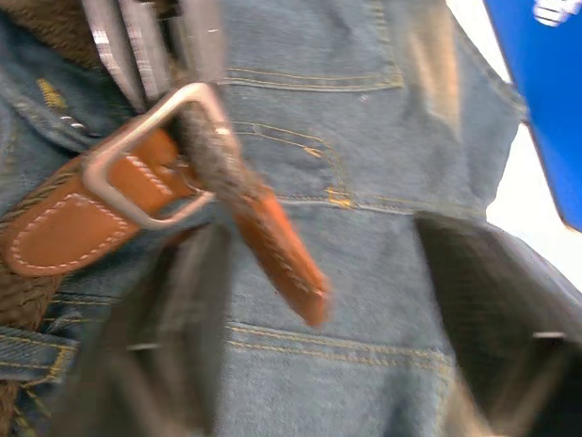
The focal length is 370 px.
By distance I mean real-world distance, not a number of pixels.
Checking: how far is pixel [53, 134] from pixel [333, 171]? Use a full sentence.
Pixel [333, 171] lies at a distance from pixel [53, 134] of about 0.143 m.
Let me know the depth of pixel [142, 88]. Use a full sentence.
The camera sees pixel [142, 88] at a depth of 0.112 m.
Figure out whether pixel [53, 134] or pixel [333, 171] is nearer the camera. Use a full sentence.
For pixel [333, 171] versus pixel [53, 134], closer to the camera is pixel [53, 134].
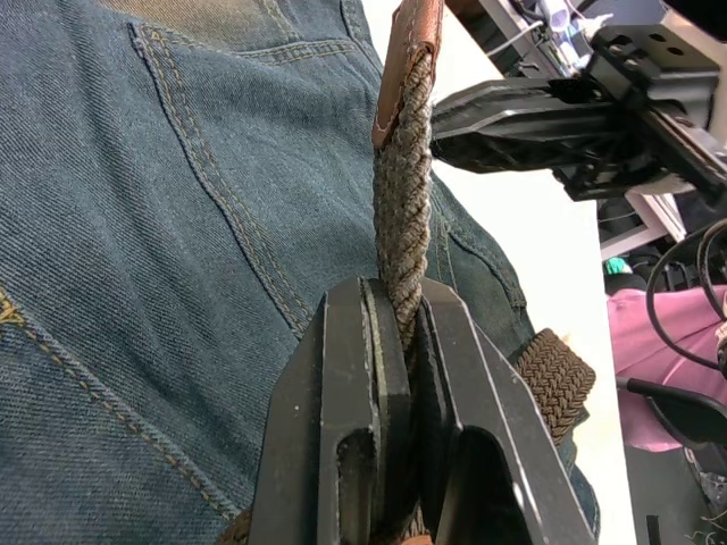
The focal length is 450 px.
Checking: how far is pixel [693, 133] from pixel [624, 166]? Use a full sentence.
Pixel [624, 166] lies at a distance from pixel [693, 133] of about 0.034 m.
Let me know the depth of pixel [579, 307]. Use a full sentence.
The camera sees pixel [579, 307] at a depth of 0.394 m.
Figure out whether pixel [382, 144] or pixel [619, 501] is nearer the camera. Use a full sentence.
For pixel [619, 501] versus pixel [382, 144], closer to the camera is pixel [382, 144].
